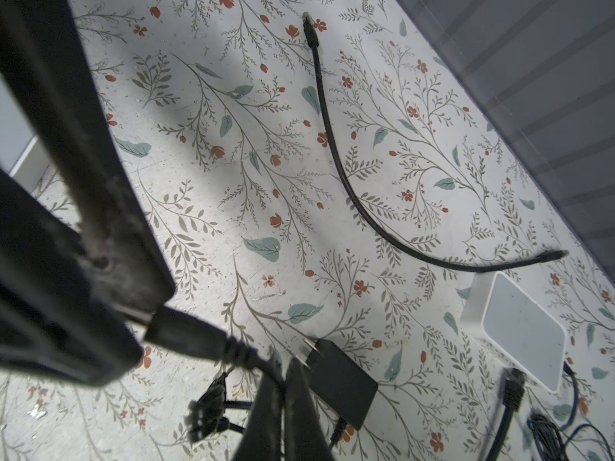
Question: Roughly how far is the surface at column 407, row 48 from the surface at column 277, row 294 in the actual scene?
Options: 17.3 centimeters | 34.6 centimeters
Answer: 34.6 centimeters

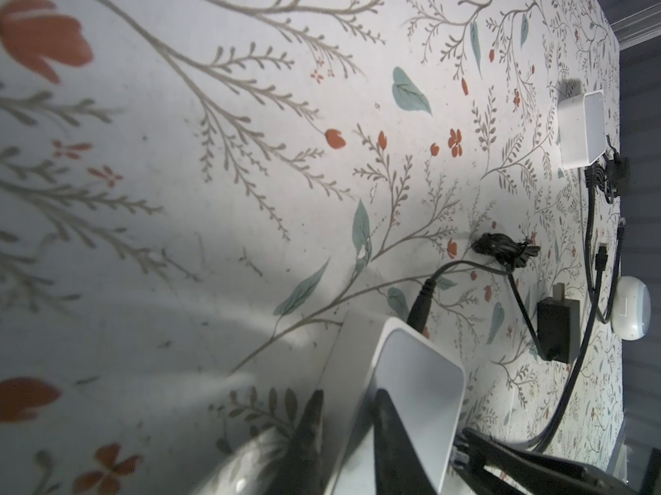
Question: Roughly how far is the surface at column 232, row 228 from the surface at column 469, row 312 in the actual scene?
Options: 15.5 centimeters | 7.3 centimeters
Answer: 15.5 centimeters

